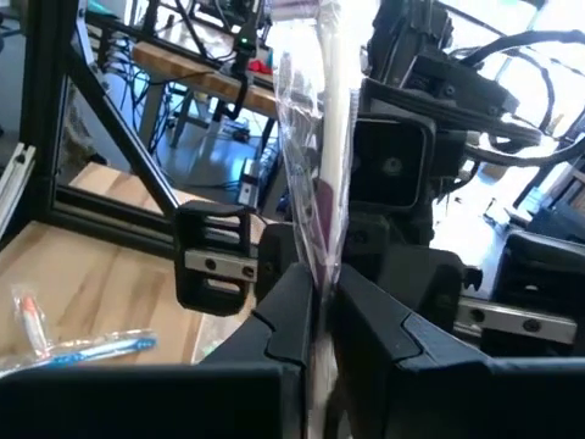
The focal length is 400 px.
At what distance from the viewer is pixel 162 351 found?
1.409 feet

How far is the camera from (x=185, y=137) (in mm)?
2594

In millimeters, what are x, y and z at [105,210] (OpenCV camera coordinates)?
(-266, -13, 562)

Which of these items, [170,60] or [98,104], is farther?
[170,60]

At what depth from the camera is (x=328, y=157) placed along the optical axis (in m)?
0.103

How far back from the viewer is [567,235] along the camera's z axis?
3096 millimetres

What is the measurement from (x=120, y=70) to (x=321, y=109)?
1606 millimetres

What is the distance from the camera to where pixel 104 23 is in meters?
1.391

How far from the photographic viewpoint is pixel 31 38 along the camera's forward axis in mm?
397

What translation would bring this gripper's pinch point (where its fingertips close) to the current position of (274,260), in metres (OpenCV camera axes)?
(-0.017, -0.001, 0.055)

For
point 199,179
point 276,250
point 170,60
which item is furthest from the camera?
point 199,179

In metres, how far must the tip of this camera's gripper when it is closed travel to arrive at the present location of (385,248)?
0.051

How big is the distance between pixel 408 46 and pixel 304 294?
171 millimetres

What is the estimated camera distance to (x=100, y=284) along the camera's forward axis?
0.471 m

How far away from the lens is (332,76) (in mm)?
100

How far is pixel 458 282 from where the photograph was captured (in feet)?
0.476

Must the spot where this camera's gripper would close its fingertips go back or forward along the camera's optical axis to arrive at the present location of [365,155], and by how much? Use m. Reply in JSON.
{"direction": "forward", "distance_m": 0.063}

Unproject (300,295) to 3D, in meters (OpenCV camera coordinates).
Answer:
(0.002, 0.016, 0.084)

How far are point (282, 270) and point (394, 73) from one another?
0.123 meters

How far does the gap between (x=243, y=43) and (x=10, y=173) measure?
3.906 ft

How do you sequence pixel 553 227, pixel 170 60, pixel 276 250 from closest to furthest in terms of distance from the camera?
pixel 276 250, pixel 170 60, pixel 553 227

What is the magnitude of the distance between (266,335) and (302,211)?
0.044 m

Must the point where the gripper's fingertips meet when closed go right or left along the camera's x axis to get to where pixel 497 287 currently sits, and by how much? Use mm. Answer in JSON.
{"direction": "right", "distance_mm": 77}

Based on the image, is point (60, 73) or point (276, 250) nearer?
point (276, 250)

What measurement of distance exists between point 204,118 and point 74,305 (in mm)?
2380

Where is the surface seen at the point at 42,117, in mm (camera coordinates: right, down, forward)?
(-282, -115, 442)
